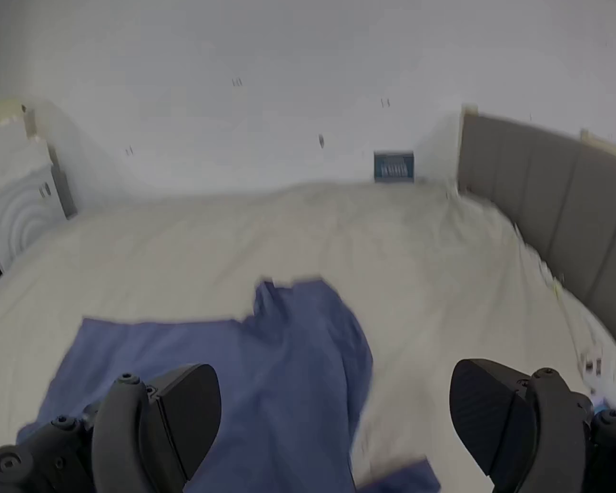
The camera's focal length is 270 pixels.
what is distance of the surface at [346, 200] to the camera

roughly 35.9 in

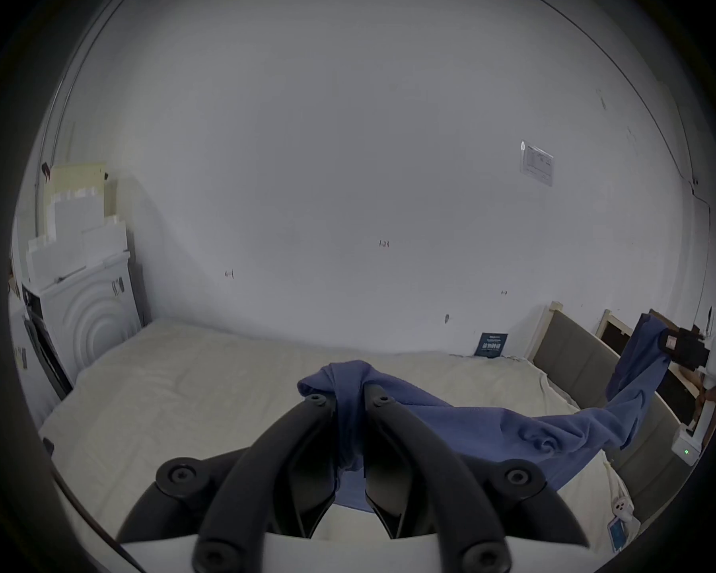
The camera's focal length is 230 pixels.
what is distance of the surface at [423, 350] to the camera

roughly 39.6 in

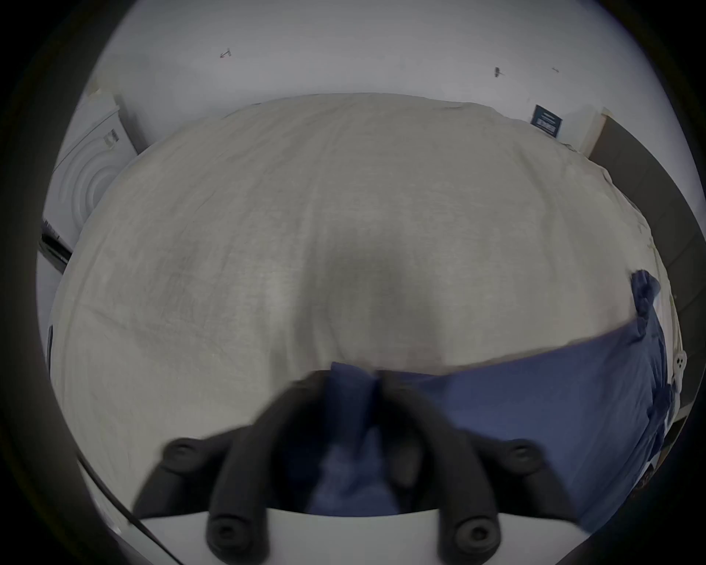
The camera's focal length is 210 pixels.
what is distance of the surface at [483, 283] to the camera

roughly 5.3 in

